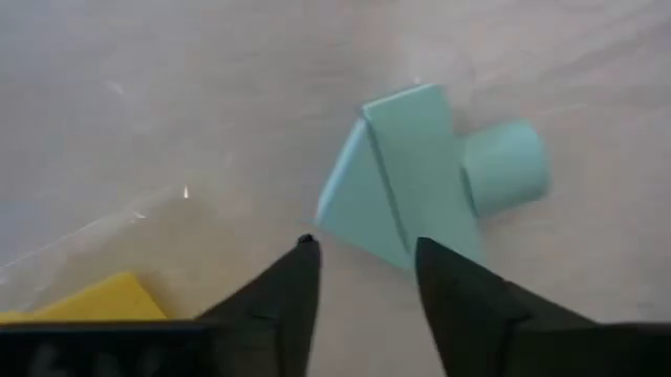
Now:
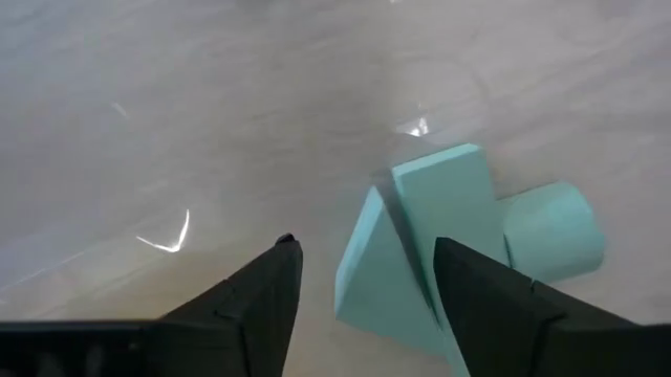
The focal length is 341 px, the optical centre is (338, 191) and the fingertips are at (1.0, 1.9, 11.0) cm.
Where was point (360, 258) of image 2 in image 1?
[339, 183]
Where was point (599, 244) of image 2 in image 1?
[545, 174]
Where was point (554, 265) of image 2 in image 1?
[506, 194]
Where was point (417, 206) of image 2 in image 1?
[386, 138]
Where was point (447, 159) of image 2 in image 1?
[410, 94]
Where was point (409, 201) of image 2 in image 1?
[378, 133]
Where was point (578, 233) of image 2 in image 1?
[527, 164]
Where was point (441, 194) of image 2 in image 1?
[406, 126]
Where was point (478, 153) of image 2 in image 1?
[438, 89]
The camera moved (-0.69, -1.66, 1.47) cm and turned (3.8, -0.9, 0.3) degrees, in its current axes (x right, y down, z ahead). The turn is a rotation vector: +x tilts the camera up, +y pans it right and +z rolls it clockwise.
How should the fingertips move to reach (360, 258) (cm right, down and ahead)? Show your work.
Match in image 1: (339, 183)
Lens distortion: small
Corrected for the turn = (339, 183) rotated by (-3.8, 0.9, -0.3) degrees = (344, 206)
Shift in y = 206 - 258 = -52 px
Pixels from centre = 206 - 191 = 15 px
Depth = (focal length × move down - pixels from centre × move ahead) / shift = (341 × (-1.66) - 15 × 1.47) / (-52) = (-566.06 - 22.05) / (-52) = -588.11 / (-52) = 11.3 cm
Right of the camera = (x - centre x) × depth / focal length = (360 - 338) × 11.3 / 341 = 0.7 cm
Down from the camera = (y - centre y) × depth / focal length = (258 - 191) × 11.3 / 341 = 2.2 cm
From the fingertips = (right, down, depth) - fingertips = (0.7, 2.2, 11.3) - (1.0, 1.9, 11.0) = (-0.3, 0.3, 0.3) cm
Between the fingers? yes
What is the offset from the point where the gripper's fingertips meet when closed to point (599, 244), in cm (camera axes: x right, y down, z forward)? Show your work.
Match in image 1: (545, 174)
Lens distortion: small
Corrected for the turn = (545, 174) rotated by (-3.8, 0.9, -0.3) degrees = (552, 195)
Shift in y = 195 - 244 = -49 px
Pixels from centre = 195 - 191 = 4 px
Depth = (focal length × move down - pixels from centre × move ahead) / shift = (341 × (-1.66) - 4 × 1.47) / (-49) = (-566.06 - 5.88) / (-49) = -571.94 / (-49) = 11.7 cm
Right of the camera = (x - centre x) × depth / focal length = (599 - 338) × 11.7 / 341 = 9.0 cm
Down from the camera = (y - centre y) × depth / focal length = (244 - 191) × 11.7 / 341 = 1.8 cm
From the fingertips = (right, down, depth) - fingertips = (9.0, 1.8, 11.7) - (1.0, 1.9, 11.0) = (8.0, -0.1, 0.7) cm
Between the fingers? no
